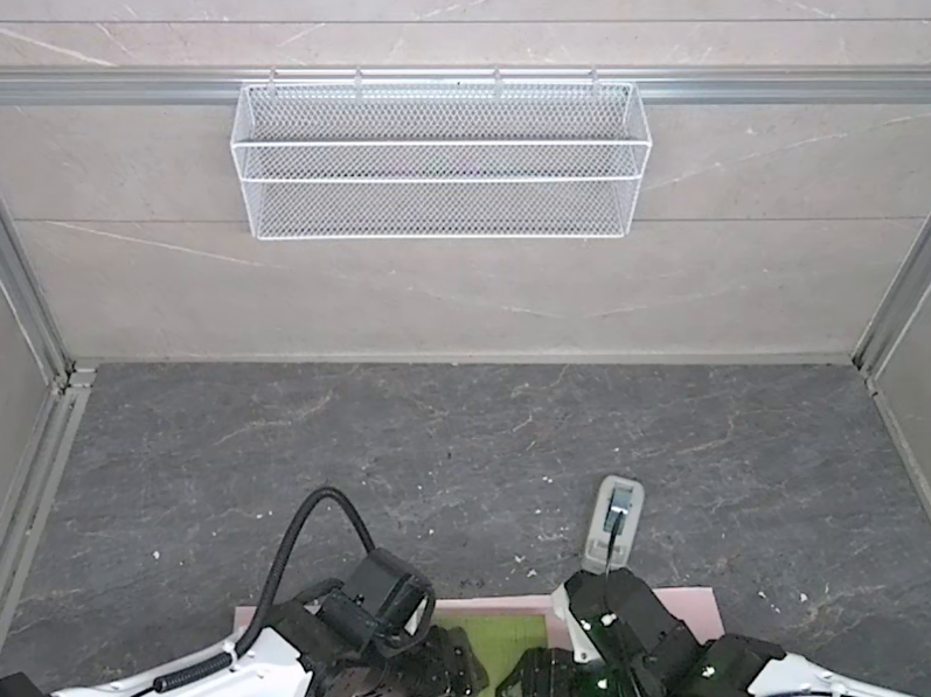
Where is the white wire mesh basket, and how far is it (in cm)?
(337, 171), 95.5 cm
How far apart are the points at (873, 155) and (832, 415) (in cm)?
34.7
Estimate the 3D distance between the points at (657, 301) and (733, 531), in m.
0.342
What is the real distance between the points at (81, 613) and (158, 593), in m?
0.087
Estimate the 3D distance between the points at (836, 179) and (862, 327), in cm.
27.8
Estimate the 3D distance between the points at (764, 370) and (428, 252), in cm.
52.0
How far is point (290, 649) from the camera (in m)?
0.610
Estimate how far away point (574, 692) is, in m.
0.750
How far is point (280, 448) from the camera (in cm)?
112.9
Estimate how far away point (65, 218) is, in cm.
108.5
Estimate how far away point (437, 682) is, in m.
0.756
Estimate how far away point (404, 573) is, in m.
0.689
